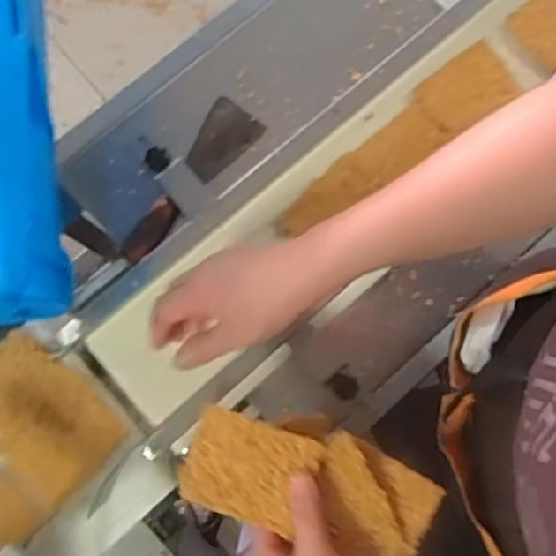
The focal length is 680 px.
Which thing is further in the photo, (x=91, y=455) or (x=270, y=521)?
(x=91, y=455)

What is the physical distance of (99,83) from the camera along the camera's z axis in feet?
4.46

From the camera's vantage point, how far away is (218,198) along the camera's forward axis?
615 millimetres

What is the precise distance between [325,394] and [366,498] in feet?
0.48

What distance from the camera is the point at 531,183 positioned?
41.2 centimetres

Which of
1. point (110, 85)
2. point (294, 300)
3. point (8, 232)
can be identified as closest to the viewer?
point (8, 232)

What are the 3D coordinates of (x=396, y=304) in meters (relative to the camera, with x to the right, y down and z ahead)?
(0.111, 0.024, 0.635)

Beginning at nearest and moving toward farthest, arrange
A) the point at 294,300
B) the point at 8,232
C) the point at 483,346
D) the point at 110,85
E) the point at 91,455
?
the point at 8,232, the point at 294,300, the point at 483,346, the point at 91,455, the point at 110,85

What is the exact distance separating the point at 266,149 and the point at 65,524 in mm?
376

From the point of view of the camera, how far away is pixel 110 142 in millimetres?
643

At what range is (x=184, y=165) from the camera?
62.0cm

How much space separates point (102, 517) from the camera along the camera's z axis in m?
0.61

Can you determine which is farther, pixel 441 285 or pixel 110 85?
pixel 110 85

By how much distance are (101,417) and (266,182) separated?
0.26 metres

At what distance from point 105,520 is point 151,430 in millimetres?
83

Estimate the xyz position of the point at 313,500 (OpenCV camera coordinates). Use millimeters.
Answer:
(24, 150, 468)

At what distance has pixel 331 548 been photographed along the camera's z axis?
464mm

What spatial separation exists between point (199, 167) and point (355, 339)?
0.21 meters

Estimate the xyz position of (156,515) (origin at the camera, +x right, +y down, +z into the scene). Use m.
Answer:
(-0.107, 0.209, 0.615)

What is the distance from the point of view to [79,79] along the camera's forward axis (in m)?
1.35

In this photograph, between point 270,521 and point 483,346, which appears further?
point 483,346

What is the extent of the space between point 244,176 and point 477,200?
0.26 m

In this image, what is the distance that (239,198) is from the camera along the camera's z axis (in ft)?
2.04
